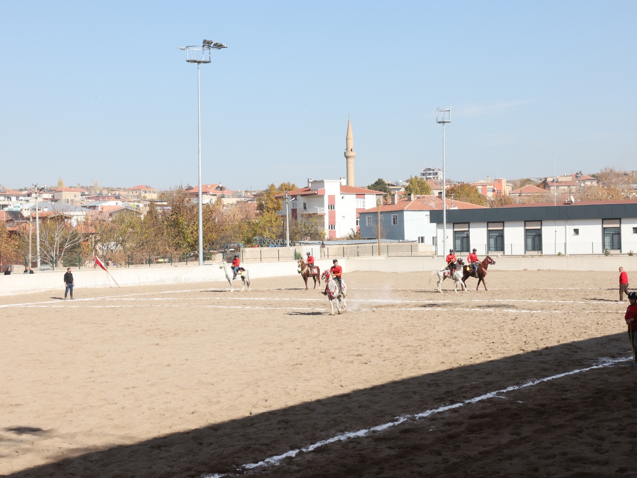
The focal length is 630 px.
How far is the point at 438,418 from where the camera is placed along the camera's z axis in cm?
979

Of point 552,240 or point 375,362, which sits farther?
point 552,240

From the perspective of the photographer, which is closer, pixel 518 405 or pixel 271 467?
pixel 271 467

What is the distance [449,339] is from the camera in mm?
16721

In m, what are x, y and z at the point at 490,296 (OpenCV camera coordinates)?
(7.43, 2.48, 27.28)

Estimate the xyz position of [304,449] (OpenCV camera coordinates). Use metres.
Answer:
(-0.19, 2.89, 8.70)

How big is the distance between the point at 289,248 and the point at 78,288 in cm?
2312

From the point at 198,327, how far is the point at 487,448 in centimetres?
1358

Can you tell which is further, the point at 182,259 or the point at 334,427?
the point at 182,259

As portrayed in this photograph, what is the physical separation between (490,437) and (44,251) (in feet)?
186

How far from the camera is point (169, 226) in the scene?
6790 cm

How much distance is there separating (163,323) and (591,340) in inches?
528

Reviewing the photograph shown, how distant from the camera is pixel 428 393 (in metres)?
11.4

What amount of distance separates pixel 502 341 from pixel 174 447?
9858 millimetres

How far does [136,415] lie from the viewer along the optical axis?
1077cm

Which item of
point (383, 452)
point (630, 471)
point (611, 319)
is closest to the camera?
point (630, 471)

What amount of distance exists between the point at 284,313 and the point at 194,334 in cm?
487

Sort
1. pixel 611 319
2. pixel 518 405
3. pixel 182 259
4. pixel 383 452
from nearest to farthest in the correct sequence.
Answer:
pixel 383 452 < pixel 518 405 < pixel 611 319 < pixel 182 259

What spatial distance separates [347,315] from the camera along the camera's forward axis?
73.2 feet

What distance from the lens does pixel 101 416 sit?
422 inches

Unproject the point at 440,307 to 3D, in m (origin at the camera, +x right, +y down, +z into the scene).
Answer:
(4.59, 2.56, 23.71)

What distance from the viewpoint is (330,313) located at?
75.3ft

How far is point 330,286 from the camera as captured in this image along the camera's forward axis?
73.0ft
